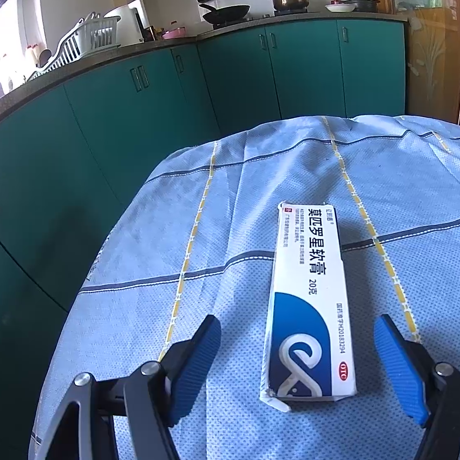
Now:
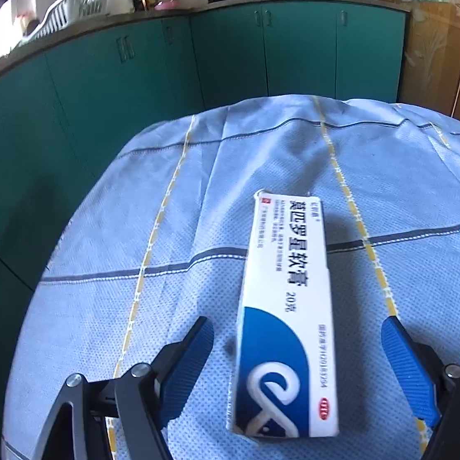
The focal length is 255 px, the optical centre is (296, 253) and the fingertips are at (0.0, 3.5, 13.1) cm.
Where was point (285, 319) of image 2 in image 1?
[308, 300]
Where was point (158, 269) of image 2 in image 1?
[196, 273]
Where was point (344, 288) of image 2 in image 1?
[358, 277]
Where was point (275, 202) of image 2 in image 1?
[295, 211]
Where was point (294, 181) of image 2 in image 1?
[311, 194]
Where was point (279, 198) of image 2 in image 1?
[298, 208]
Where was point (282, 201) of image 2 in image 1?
[301, 209]
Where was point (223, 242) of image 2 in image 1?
[254, 247]
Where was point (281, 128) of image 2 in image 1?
[296, 148]
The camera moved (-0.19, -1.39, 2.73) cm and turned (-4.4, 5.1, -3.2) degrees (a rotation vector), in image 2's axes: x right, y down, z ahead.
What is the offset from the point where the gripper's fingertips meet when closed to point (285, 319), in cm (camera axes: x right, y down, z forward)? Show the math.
Same point in image 1: (308, 300)
Lens distortion: small
Without the rotation = (308, 300) rotated by (4.4, -5.1, 3.2) degrees = (283, 280)
Disparity in y = 280 - 319 = -39 px
Pixels from centre = 280 - 253 = 27 px
Depth = (focal length · move down - pixels from centre · move ahead) / disparity = (255 · (-1.39) - 27 · 2.73) / (-39) = (-354.45 - 73.71) / (-39) = -428.16 / (-39) = 11.0 cm
Right of the camera = (x - centre x) · depth / focal length = (285 - 296) · 11.0 / 255 = -0.5 cm
Down from the camera = (y - centre y) · depth / focal length = (319 - 253) · 11.0 / 255 = 2.8 cm
Offset = (right, down, depth) - fingertips = (-0.5, 2.8, 11.0) - (0.0, 3.5, 13.1) = (-0.5, -0.7, -2.1) cm
Between the fingers? maybe
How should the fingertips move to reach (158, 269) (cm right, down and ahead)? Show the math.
Same point in image 1: (196, 273)
Lens distortion: large, but it has little effect on this depth
Without the rotation = (196, 273) rotated by (4.4, -5.1, 3.2) degrees = (169, 247)
Disparity in y = 247 - 269 = -22 px
Pixels from centre = 247 - 253 = -6 px
Depth = (focal length · move down - pixels from centre · move ahead) / disparity = (255 · (-1.39) - (-6) · 2.73) / (-22) = (-354.45 - (-16.38)) / (-22) = -338.07 / (-22) = 15.4 cm
Right of the camera ≈ -9.4 cm
Down from the camera ≈ 1.1 cm
Offset = (right, down, depth) - fingertips = (-9.4, 1.1, 15.4) - (0.0, 3.5, 13.1) = (-9.4, -2.4, 2.3) cm
Between the fingers? no
